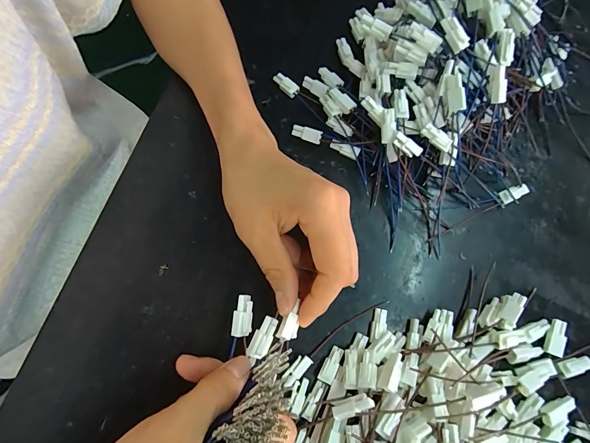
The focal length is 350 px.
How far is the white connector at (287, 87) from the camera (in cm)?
31.0
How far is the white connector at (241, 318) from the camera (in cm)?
21.8
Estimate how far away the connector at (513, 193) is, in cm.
28.7
